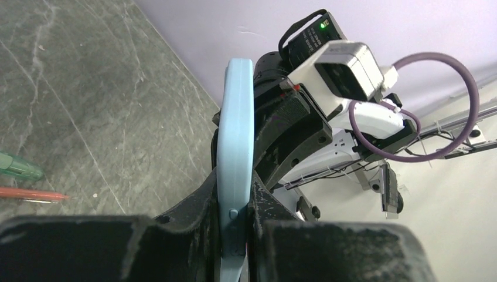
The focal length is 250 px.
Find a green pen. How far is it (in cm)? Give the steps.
Position in the image: (16, 167)
Edges: (18, 178), (23, 159)
Size in pixels = sqrt((23 - 18)^2 + (178 - 159)^2) = 20 px
True size: about 2.4 cm
Depth = focal length * true size / size in pixels = 250 * 2.4 / 20 = 30.0 cm
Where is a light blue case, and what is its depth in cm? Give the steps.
Position in the image: (235, 134)
Edges: (216, 169), (252, 170)
Size in pixels = sqrt((252 - 216)^2 + (170 - 169)^2) = 36 px
True size: about 1.2 cm
Depth = focal length * true size / size in pixels = 250 * 1.2 / 36 = 8.3 cm
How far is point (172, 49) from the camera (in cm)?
74.3
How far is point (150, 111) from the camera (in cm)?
57.0
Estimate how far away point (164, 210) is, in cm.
49.4
